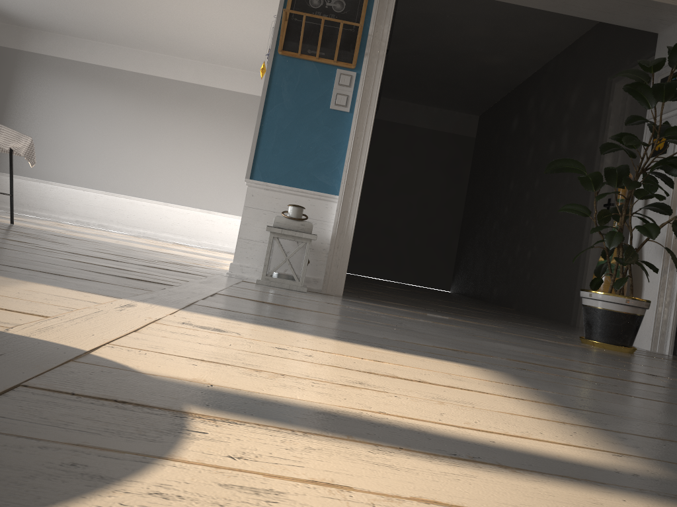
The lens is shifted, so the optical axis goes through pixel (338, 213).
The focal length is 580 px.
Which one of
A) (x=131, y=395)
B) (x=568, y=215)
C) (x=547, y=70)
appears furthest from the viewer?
(x=547, y=70)

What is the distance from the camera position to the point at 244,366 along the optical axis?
105 cm

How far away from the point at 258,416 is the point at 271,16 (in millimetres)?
7022

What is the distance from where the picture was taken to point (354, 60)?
3638mm

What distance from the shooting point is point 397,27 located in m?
6.85

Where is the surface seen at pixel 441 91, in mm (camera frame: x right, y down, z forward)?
(1578, -1866, 8921)

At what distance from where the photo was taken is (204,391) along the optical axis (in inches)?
33.0

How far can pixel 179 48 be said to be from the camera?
9.16 meters

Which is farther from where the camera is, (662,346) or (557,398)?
(662,346)

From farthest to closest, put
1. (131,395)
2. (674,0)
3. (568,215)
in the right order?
(568,215) → (674,0) → (131,395)

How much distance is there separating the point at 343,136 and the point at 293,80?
47 cm

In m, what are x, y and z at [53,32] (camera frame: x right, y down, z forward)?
(-4.64, -2.95, 9.54)

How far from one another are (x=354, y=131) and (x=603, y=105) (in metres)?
3.01

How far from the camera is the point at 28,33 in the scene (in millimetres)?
9545

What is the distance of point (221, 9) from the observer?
728 cm

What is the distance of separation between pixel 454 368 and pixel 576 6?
11.3ft

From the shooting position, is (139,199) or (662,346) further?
(139,199)

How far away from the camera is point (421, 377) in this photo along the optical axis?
1.25 metres

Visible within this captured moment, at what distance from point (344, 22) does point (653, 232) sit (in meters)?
2.07

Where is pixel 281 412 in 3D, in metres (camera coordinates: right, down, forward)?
(-0.08, 0.27, 0.80)

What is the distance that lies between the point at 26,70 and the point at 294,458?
10523 millimetres

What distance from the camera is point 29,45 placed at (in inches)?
375

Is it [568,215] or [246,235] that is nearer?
[246,235]
